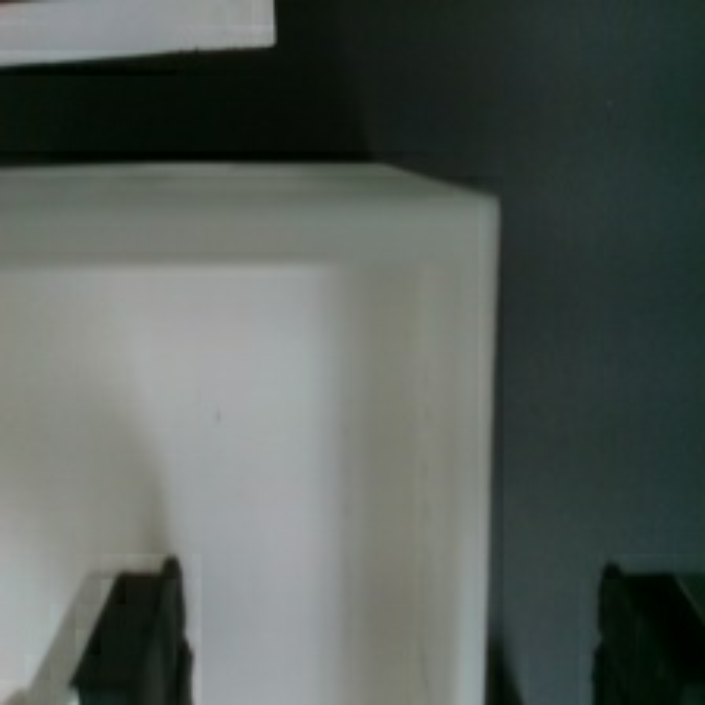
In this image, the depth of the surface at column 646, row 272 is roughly 19.4 cm.
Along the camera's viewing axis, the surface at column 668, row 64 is 18.5 cm out.
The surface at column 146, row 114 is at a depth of 17.0 cm.
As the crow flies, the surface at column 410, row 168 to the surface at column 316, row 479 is 7.5 cm.
